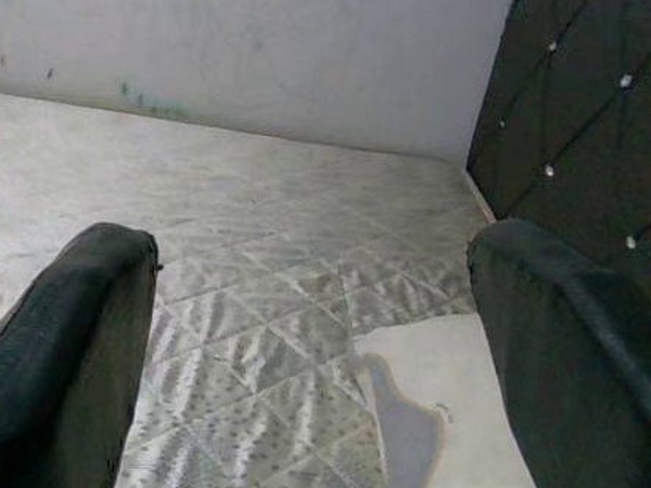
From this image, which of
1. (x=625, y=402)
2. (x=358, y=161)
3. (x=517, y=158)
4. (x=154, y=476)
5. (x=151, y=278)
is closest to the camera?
(x=625, y=402)

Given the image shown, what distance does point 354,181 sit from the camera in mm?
1261

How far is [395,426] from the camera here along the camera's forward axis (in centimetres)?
59.3

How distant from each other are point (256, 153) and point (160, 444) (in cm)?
81.4

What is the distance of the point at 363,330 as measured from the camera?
83.5cm

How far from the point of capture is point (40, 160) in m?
1.108

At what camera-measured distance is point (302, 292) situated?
0.883m

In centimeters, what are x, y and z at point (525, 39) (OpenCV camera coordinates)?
(38.8, -39.9, 118.8)

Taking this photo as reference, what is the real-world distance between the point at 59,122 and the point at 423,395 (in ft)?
3.466

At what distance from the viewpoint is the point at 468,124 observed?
1.411 metres

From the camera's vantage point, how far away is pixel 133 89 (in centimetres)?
139.7

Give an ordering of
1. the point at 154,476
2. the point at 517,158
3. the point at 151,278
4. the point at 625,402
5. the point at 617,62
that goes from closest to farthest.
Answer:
the point at 625,402, the point at 151,278, the point at 154,476, the point at 617,62, the point at 517,158

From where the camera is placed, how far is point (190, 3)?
1.305m

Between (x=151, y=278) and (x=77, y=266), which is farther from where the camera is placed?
(x=151, y=278)

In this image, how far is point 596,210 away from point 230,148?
74.9cm

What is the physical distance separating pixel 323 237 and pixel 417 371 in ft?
1.444

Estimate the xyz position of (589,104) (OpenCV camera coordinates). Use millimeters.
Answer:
(393, -210, 927)

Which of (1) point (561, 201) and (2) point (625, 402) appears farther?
(1) point (561, 201)

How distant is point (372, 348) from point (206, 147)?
742 mm

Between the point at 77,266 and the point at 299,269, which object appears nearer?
the point at 77,266

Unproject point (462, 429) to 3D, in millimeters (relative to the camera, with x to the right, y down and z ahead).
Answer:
(114, 156, 533)

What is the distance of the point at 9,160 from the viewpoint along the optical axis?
1086 mm

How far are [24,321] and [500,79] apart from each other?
1.337 metres
